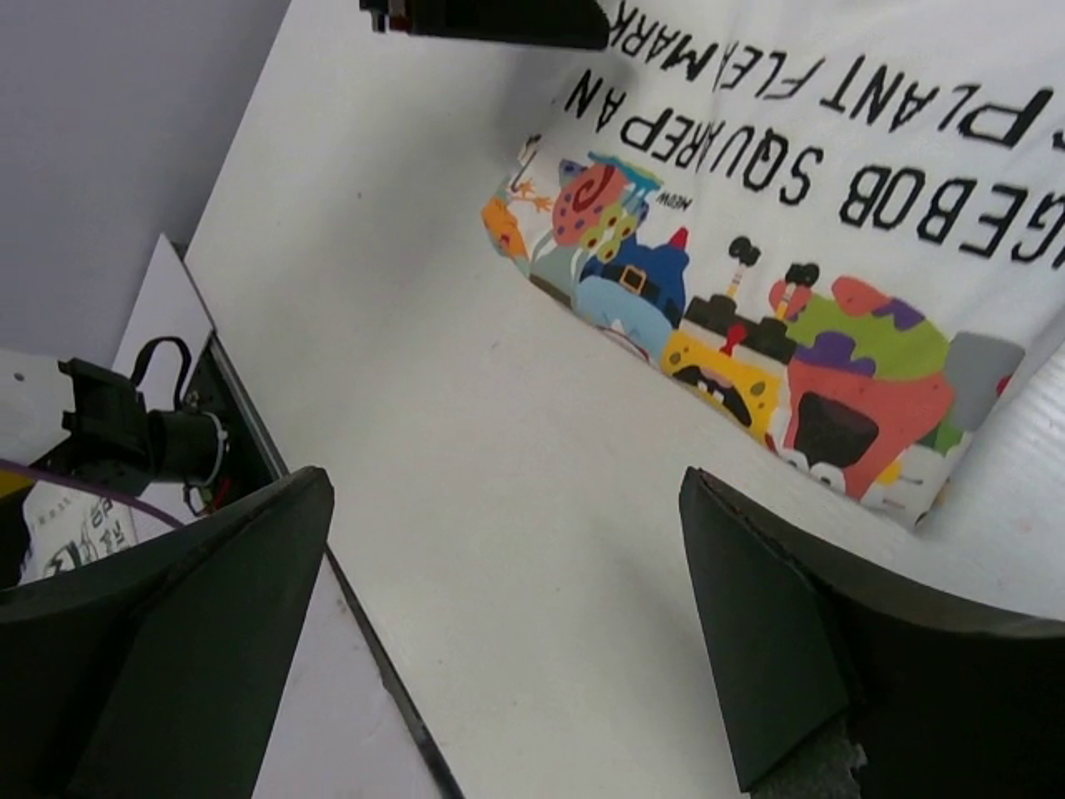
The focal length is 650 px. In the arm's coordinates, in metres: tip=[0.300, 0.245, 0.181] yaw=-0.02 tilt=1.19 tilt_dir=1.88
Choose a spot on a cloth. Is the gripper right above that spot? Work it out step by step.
Cloth: at (801, 200)
Going straight down, the gripper lands at: (766, 505)
Error right in the image ~ 0.035 m
Error up in the image ~ 0.110 m
Image right, in the arm's axes = (cos(yaw), sin(yaw)) = (cos(-0.02), sin(-0.02)) = (1.000, -0.020)
Image up, in the arm's axes = (-sin(yaw), cos(yaw)) = (0.020, 1.000)
Move = error right * image right + error up * image up = 0.035 * (1.000, -0.020) + 0.110 * (0.020, 1.000) = (0.037, 0.109) m
Target = tip + move = (0.300, 0.245) + (0.037, 0.109) = (0.337, 0.354) m
Distance to move = sqrt(0.037**2 + 0.109**2) = 0.115 m
Lined up (within 0.02 m)? 0.115 >= 0.02, so no
